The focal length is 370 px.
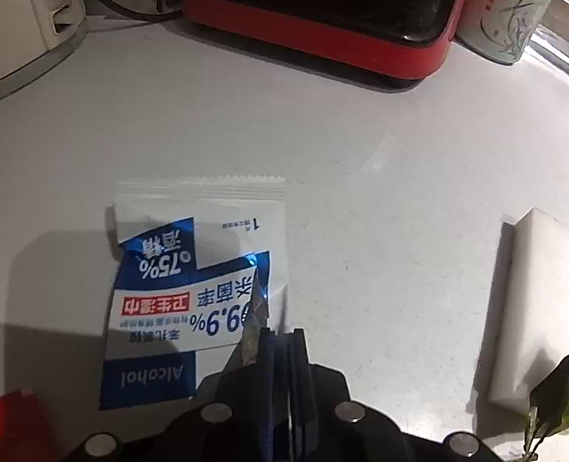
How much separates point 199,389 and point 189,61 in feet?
0.665

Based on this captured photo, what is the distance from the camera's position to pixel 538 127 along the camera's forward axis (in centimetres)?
23.9

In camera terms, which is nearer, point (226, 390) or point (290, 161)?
point (226, 390)

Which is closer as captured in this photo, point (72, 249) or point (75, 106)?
point (72, 249)

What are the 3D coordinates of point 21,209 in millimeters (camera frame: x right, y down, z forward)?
(-130, -13, 147)

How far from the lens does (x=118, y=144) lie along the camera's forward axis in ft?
0.573

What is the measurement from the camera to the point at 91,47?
0.231 m

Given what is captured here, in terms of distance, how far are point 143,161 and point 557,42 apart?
0.473m

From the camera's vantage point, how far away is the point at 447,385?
0.125m

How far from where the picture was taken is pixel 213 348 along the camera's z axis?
0.120m

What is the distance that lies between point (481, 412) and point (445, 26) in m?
0.214

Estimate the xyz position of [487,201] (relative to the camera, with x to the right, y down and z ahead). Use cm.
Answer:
(11.3, -1.8, 18.2)

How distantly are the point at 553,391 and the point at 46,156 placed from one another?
25.8 centimetres

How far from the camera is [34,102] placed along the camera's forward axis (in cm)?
19.1

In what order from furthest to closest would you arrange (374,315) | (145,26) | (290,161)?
(145,26) → (290,161) → (374,315)

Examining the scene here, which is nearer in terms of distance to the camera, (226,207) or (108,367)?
(108,367)

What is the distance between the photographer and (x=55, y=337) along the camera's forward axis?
11.8cm

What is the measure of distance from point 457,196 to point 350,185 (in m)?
0.061

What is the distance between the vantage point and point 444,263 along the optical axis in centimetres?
15.6

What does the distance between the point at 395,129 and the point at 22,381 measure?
0.225 metres

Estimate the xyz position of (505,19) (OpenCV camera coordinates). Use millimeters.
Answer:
(199, -196, 246)

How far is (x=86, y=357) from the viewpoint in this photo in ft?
0.382

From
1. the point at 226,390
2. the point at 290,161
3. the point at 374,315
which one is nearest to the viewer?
the point at 226,390
